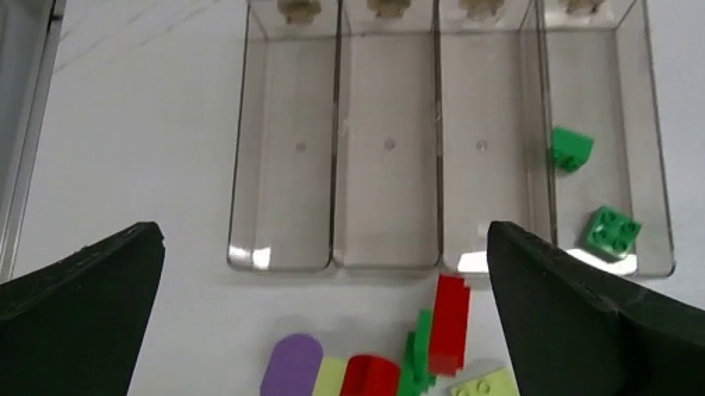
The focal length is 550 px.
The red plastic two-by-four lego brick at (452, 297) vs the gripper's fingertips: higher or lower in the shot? Lower.
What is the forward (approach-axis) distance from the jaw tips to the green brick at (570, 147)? 20.0 centimetres.
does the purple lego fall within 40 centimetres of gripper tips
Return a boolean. True
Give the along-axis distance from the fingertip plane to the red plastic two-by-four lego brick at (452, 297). 9.4 centimetres.
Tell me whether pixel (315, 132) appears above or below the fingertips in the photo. Above.
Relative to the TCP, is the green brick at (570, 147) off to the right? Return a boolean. True
